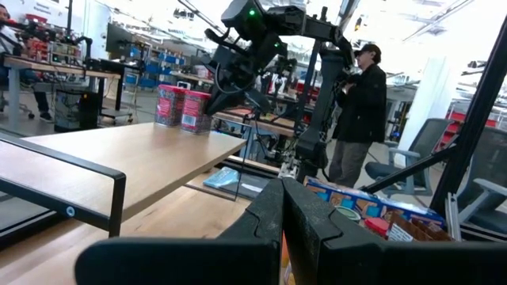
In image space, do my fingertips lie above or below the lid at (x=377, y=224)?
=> above
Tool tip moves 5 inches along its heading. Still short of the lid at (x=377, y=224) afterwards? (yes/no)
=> yes
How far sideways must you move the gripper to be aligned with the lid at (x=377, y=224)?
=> right: 20.2 centimeters
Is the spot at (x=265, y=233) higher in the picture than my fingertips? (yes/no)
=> no
